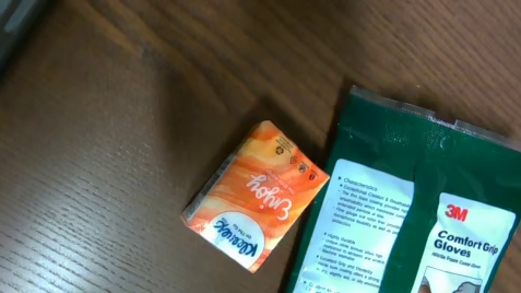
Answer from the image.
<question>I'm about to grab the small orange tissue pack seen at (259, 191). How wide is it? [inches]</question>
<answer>I'd estimate 2.9 in.</answer>
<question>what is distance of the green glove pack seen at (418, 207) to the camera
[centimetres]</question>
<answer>It's about 22.0 cm away.</answer>
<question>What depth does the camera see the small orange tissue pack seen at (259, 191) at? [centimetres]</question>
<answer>Estimated at 20.2 cm.</answer>
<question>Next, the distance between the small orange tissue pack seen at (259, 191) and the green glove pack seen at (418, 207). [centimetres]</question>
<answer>Straight line: 10.3 cm.</answer>
